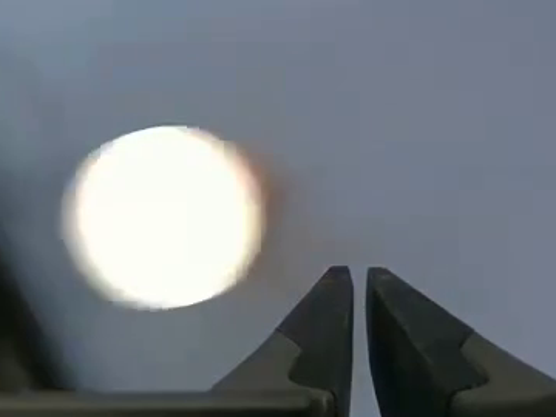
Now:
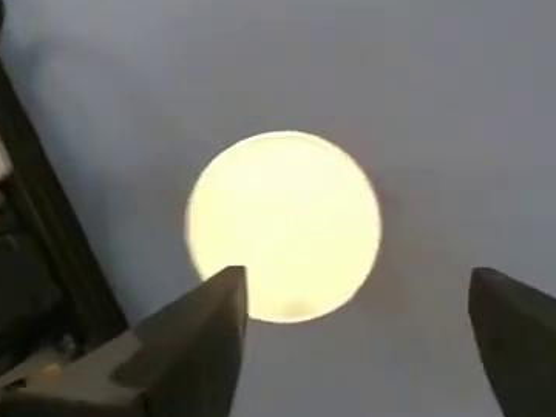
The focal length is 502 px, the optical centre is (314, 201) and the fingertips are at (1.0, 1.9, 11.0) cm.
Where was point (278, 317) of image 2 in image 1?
[154, 302]
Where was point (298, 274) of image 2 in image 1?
[170, 261]
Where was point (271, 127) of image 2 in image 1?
[160, 121]
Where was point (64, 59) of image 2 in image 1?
out of view
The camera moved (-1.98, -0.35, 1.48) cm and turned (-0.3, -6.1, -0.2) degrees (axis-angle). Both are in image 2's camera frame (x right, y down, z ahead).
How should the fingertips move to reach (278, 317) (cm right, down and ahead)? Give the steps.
Match in image 1: (154, 302)
Lens distortion: small
Without the rotation = (154, 302) rotated by (0.3, 6.1, 0.2) degrees = (211, 296)
Parallax in x = 211 - 278 = -67 px
Pixels from centre = 211 - 314 = -103 px
Depth = (focal length * move right - pixels from centre * move ahead) / parallax = (502 * (-1.98) - (-103) * 1.48) / (-67) = (-993.96 - (-152.44)) / (-67) = -841.52 / (-67) = 12.6 cm
Right of the camera = (x - centre x) * depth / focal length = (278 - 314) * 12.6 / 502 = -0.9 cm
Down from the camera = (y - centre y) * depth / focal length = (317 - 201) * 12.6 / 502 = 2.9 cm
From the fingertips = (right, down, depth) - fingertips = (-0.9, 2.9, 12.6) - (1.0, 1.9, 11.0) = (-1.9, 1.0, 1.6) cm
Would closing now pinch that exact spot? maybe
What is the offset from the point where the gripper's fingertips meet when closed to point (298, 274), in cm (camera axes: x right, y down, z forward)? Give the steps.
Match in image 1: (170, 261)
Lens distortion: small
Without the rotation = (170, 261) rotated by (0.3, 6.1, 0.2) degrees = (226, 257)
Parallax in x = 226 - 298 = -72 px
Pixels from centre = 226 - 314 = -88 px
Depth = (focal length * move right - pixels from centre * move ahead) / parallax = (502 * (-1.98) - (-88) * 1.48) / (-72) = (-993.96 - (-130.24)) / (-72) = -863.72 / (-72) = 12.0 cm
Right of the camera = (x - centre x) * depth / focal length = (298 - 314) * 12.0 / 502 = -0.4 cm
Down from the camera = (y - centre y) * depth / focal length = (274 - 201) * 12.0 / 502 = 1.7 cm
From the fingertips = (right, down, depth) - fingertips = (-0.4, 1.7, 12.0) - (1.0, 1.9, 11.0) = (-1.4, -0.2, 1.0) cm
Would closing now pinch that exact spot? maybe
